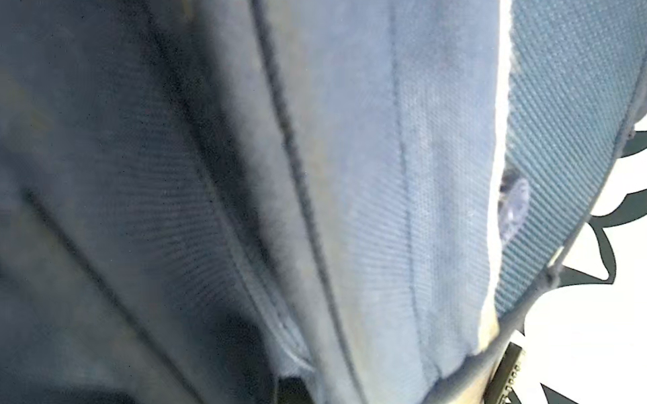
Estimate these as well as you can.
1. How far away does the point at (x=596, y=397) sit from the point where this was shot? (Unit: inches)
28.5 in
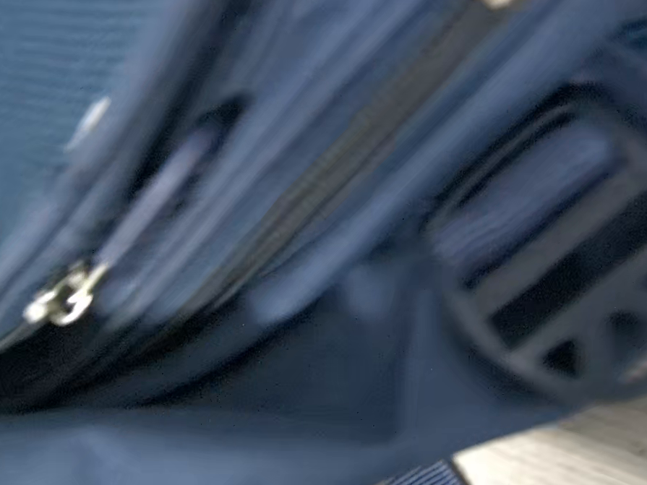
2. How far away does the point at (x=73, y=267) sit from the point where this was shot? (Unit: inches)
3.1 in
